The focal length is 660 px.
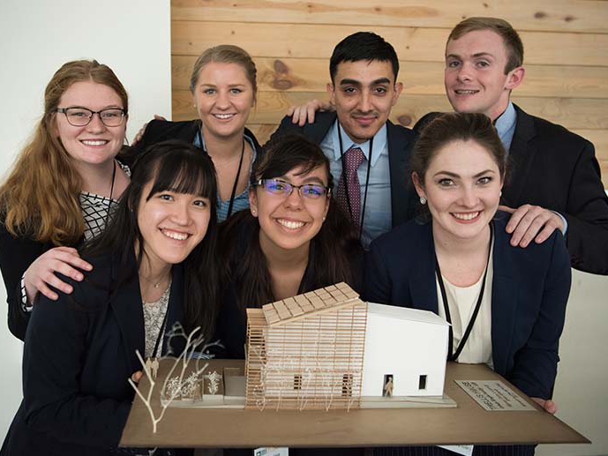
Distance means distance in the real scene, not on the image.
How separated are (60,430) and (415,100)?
2.56m

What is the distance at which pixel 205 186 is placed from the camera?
6.55ft

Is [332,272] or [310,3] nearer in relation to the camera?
[332,272]

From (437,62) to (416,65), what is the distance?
0.12 metres

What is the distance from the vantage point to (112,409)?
5.97 ft

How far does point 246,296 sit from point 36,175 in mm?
859

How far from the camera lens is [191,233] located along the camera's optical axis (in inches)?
78.0

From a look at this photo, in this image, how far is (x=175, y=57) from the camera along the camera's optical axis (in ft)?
11.0

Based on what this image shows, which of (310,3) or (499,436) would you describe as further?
(310,3)

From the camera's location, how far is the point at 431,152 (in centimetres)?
209

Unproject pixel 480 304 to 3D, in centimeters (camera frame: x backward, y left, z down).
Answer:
(-204, -54, 24)

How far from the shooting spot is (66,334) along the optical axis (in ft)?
6.00

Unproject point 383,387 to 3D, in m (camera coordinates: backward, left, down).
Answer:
(-1.70, -0.21, 0.41)

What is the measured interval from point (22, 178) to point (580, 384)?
329 cm

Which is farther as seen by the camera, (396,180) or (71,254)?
(396,180)

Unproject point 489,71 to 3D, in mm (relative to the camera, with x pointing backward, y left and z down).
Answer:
(-2651, -744, -631)

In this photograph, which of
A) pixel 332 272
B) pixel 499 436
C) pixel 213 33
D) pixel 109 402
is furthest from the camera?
pixel 213 33

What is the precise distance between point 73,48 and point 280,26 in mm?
1041

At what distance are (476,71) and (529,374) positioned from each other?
48.9 inches

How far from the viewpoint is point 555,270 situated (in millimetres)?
2063

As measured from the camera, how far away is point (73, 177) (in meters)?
2.34

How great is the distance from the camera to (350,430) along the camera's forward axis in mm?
1524

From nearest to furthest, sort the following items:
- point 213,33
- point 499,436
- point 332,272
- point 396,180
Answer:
1. point 499,436
2. point 332,272
3. point 396,180
4. point 213,33
